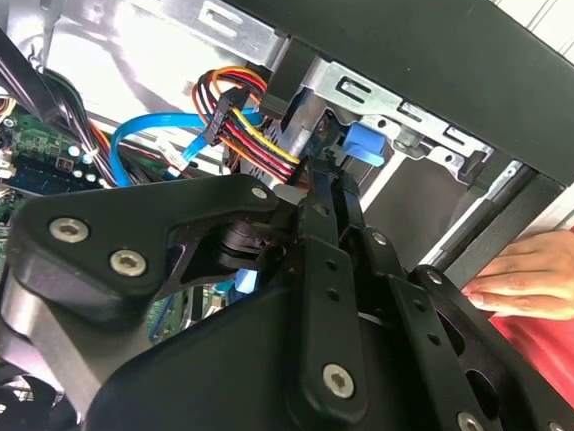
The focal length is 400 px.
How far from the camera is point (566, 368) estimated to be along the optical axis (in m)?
0.594

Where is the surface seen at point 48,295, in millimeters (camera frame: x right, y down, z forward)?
(-41, 14, 68)

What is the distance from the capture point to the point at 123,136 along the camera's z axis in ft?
0.559

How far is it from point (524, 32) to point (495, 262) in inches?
13.21

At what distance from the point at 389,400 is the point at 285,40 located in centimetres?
10.0

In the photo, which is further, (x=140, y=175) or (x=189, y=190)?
(x=140, y=175)

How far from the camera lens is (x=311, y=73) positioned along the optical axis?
0.411ft

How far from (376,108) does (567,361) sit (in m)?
0.660

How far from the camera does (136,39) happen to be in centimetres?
26.7

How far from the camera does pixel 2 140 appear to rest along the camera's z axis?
10.99 inches

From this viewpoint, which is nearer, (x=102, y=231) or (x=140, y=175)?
(x=102, y=231)

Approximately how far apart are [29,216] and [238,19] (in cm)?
7.7

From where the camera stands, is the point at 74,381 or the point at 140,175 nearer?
the point at 74,381

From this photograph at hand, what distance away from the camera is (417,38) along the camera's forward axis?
117mm

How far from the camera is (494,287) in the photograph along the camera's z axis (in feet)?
1.291

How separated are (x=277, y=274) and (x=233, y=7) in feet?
0.245

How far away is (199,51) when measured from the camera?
0.276 metres

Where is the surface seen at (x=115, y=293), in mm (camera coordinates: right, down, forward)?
(-28, 13, 65)

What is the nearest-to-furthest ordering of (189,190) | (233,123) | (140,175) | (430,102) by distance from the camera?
1. (189,190)
2. (430,102)
3. (233,123)
4. (140,175)

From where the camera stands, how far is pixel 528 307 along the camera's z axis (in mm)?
383

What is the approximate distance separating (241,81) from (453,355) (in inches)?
5.75

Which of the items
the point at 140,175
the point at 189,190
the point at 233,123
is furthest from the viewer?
the point at 140,175

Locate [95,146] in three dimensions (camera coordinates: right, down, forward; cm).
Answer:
(-11.1, -4.0, 23.1)
